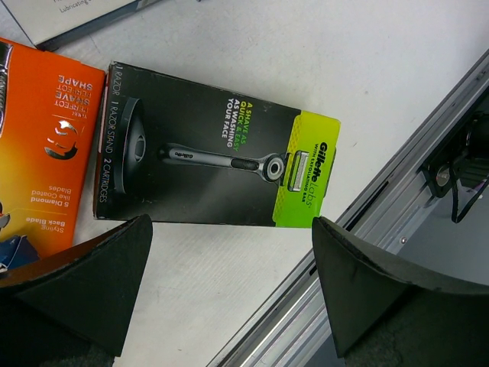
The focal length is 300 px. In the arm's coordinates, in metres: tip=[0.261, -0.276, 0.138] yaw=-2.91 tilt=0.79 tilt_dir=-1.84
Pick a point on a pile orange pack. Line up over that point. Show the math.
Pile orange pack: at (50, 92)
Where the gripper would land: (193, 192)
Offset right in the image ~ -0.083 m
Offset up in the image ~ 0.066 m
Image right, in the arm's axes = (cos(yaw), sin(yaw)) = (cos(-2.91), sin(-2.91)) = (-0.973, -0.230)
Image up, in the arm's axes = (-sin(yaw), cos(yaw)) = (0.230, -0.973)
Move = offset right * image right + offset up * image up = -0.083 * (-0.973, -0.230) + 0.066 * (0.230, -0.973) = (0.096, -0.045) m
New position = tip + move = (0.261, -0.276) + (0.096, -0.045) = (0.357, -0.321) m
Distance to move = sqrt(0.096**2 + (-0.045)**2) = 0.106 m
Lined up before the move (within 0.02 m)? 0.106 >= 0.02, so no
